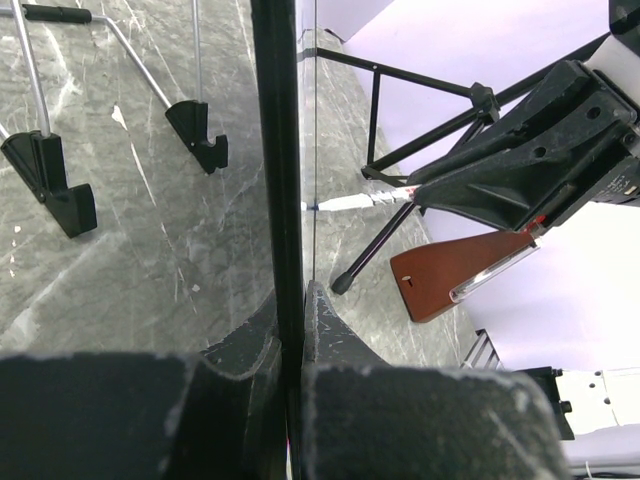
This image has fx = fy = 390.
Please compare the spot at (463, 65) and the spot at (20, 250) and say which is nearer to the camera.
The spot at (20, 250).
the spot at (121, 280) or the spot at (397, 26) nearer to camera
The spot at (121, 280).
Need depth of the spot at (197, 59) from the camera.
~0.425 meters.
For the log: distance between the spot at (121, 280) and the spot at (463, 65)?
~0.748 meters.
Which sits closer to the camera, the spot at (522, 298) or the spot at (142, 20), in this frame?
The spot at (142, 20).
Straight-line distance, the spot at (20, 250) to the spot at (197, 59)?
~0.282 meters.
